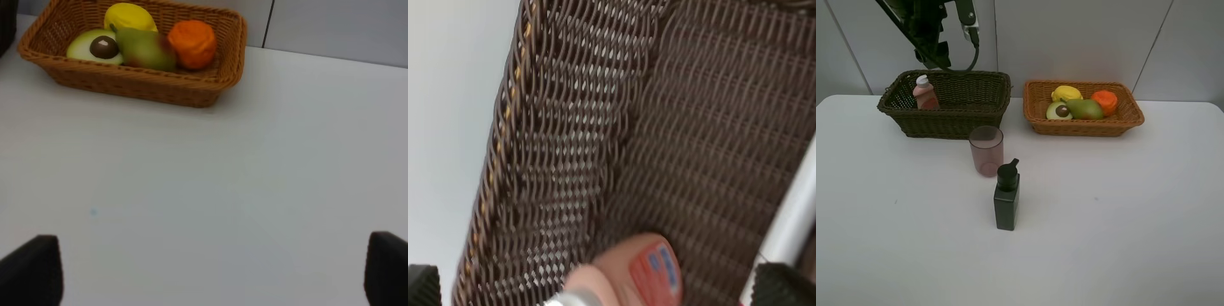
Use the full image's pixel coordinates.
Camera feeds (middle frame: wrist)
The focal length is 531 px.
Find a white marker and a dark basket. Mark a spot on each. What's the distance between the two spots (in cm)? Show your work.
White marker: at (813, 193), depth ≈ 28.4 cm
Dark basket: at (560, 159), depth ≈ 33.6 cm
Offset in the image plane ≈ 13.6 cm
Depth offset = 33.6 - 28.4 = 5.2 cm
Total distance = sqrt(offset in the image plane^2 + depth offset^2) = sqrt(13.6^2 + 5.2^2) = 14.6 cm
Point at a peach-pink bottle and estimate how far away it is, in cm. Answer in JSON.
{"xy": [634, 290], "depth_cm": 29.4}
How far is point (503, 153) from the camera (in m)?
0.31
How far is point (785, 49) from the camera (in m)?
0.30
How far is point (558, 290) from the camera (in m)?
0.38
